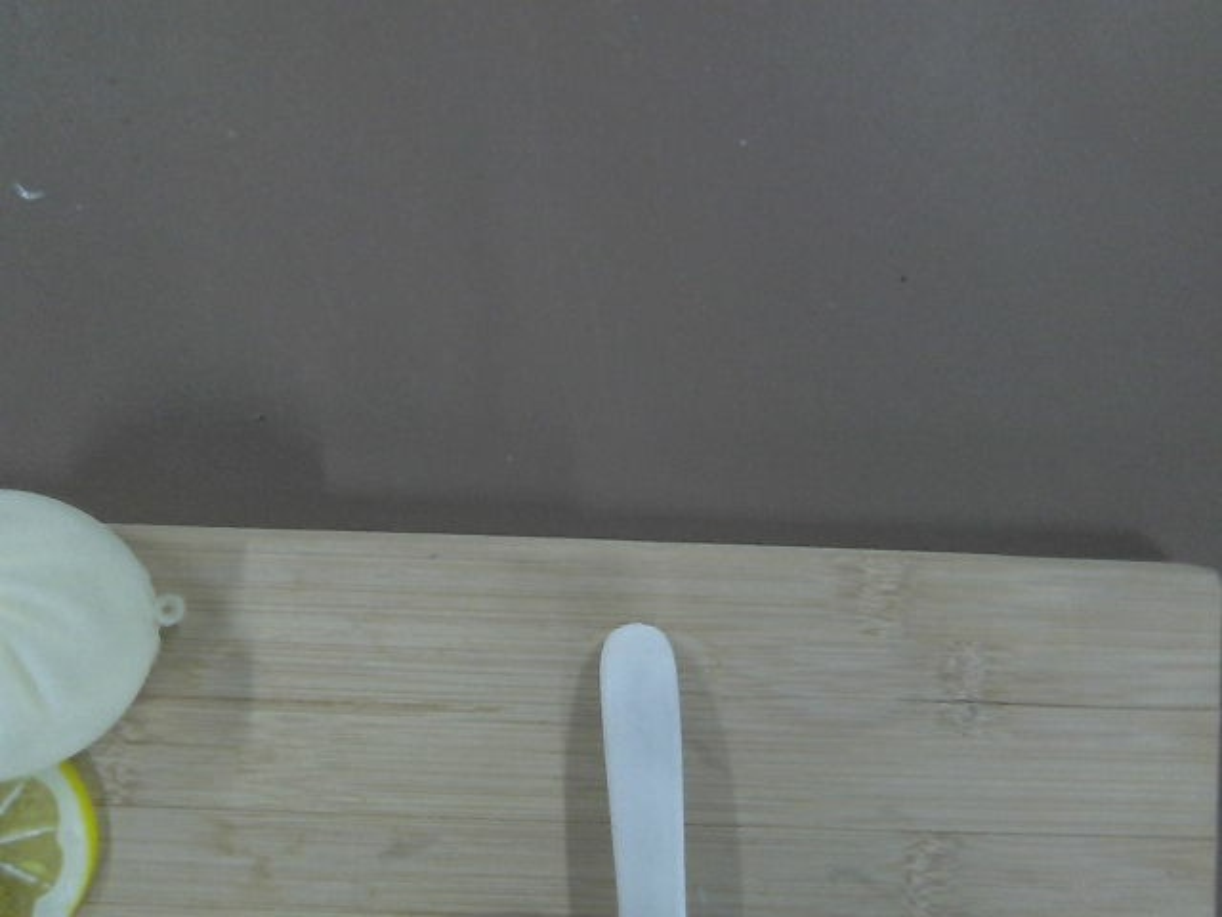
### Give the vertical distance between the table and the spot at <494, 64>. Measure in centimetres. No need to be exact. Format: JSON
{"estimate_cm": 0}

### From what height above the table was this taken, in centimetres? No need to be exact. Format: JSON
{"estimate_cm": 22}

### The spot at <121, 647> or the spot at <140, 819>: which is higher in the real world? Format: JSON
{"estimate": "spot at <121, 647>"}

